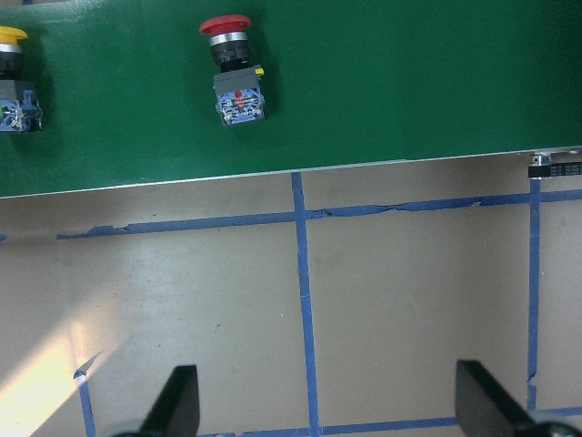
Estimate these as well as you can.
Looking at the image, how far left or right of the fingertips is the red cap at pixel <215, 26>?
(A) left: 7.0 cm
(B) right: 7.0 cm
A

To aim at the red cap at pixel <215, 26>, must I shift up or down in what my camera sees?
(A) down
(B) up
B

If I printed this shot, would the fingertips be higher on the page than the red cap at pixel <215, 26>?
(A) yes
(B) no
B

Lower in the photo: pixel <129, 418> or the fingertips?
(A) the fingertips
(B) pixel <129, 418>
B

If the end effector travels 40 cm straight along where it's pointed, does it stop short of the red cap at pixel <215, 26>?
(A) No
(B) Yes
A

